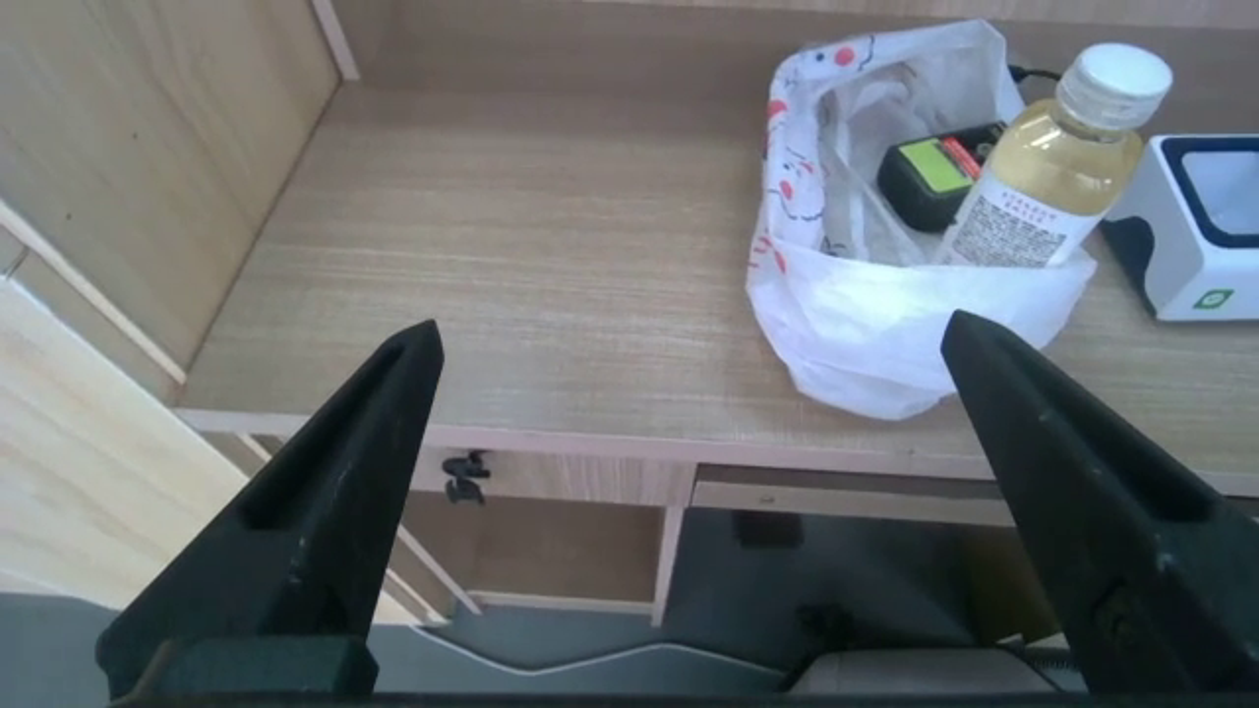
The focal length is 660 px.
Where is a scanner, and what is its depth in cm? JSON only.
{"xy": [1204, 246], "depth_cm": 39.5}
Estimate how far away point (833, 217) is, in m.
0.473
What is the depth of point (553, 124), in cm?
53.3
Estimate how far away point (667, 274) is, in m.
0.446
